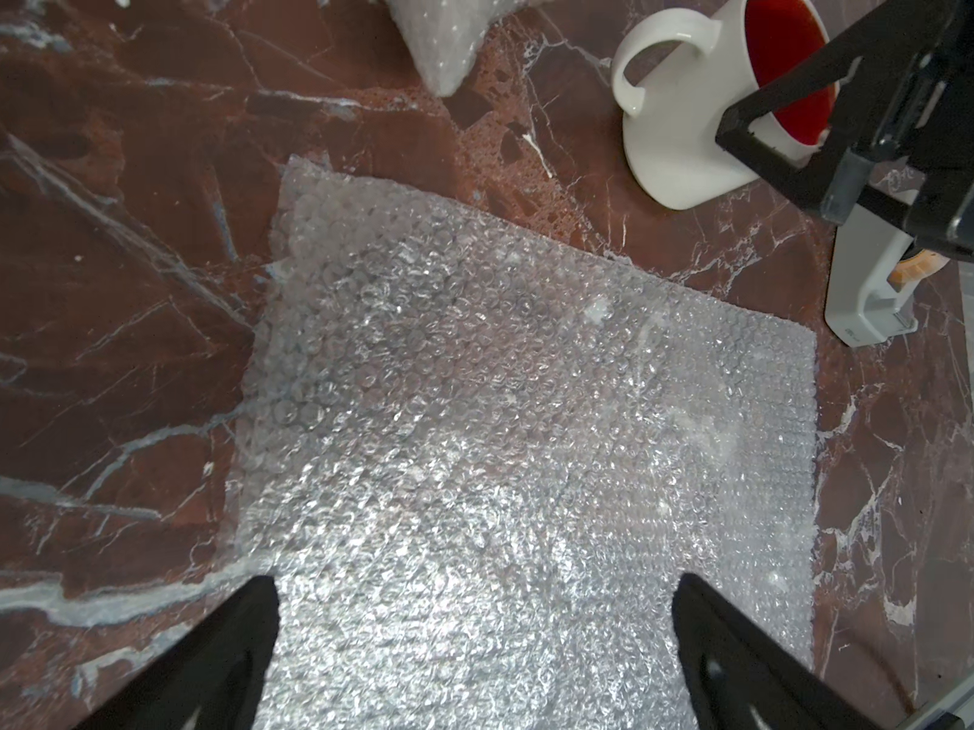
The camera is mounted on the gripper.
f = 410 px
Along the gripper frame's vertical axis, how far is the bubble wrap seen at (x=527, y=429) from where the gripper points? 4.1 centimetres down
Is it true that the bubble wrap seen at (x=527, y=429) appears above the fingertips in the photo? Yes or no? yes
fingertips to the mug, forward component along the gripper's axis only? approx. 17.2 centimetres
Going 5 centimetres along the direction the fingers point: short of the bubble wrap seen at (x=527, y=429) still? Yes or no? yes
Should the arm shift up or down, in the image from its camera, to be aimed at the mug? up
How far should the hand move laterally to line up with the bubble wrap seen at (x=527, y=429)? 2.9 centimetres right
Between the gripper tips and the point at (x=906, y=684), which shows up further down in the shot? the point at (x=906, y=684)
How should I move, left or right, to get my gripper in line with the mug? right
